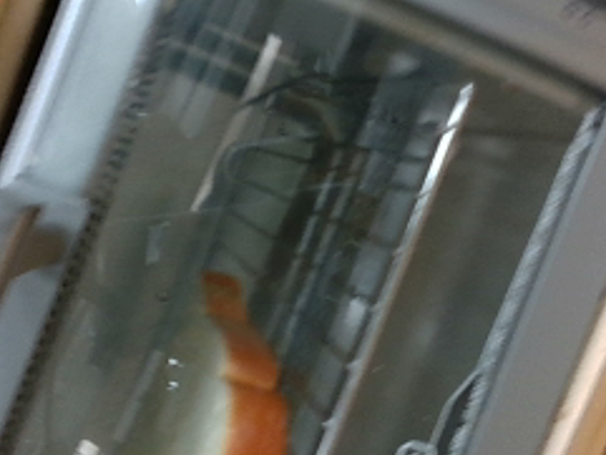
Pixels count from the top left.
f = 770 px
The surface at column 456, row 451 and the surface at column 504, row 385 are 2.6cm apart.
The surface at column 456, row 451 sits 24.6cm from the camera.
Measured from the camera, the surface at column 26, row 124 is 21.3cm away.
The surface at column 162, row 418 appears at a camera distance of 30.8cm.
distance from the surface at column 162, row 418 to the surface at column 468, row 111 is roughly 17.2cm
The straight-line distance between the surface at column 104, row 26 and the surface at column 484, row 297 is 13.6cm.
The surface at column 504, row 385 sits 24.1cm from the camera.
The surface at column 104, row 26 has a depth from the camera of 21.0cm.
